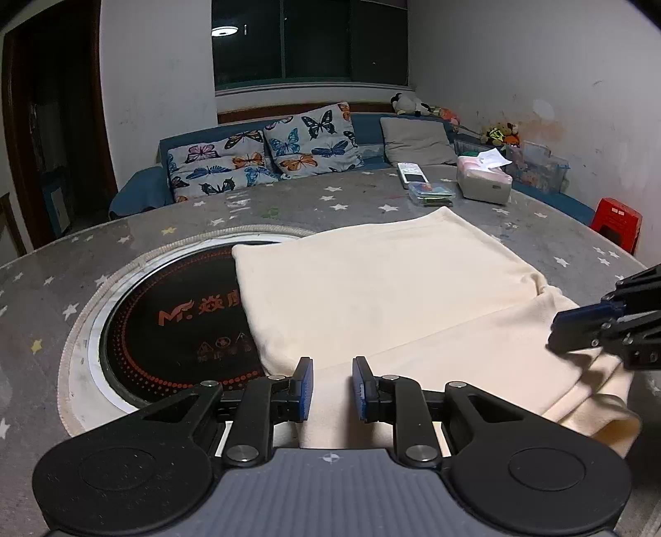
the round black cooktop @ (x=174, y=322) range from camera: 24 centimeters
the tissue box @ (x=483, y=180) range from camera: 45 centimeters
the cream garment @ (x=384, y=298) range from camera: 25 centimeters
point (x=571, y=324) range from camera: 16 centimeters
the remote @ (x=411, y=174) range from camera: 55 centimeters
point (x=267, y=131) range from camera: 173 centimeters
